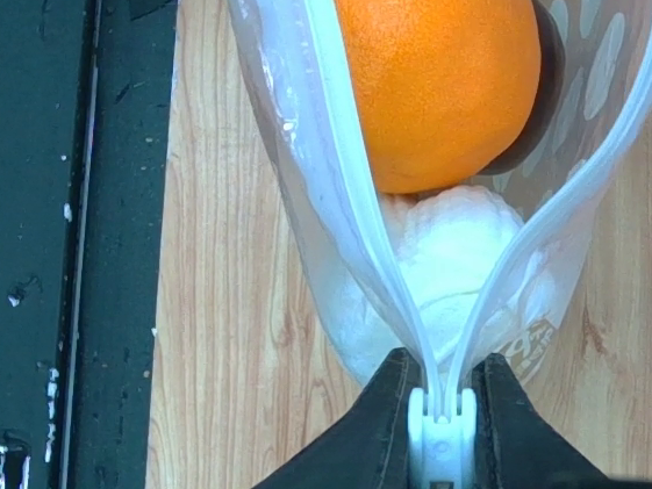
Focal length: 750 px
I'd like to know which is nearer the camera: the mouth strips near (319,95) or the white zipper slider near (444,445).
the white zipper slider
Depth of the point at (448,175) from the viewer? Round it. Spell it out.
seven inches
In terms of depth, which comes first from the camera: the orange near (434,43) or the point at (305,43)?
the point at (305,43)
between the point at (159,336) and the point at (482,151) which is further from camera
the point at (159,336)
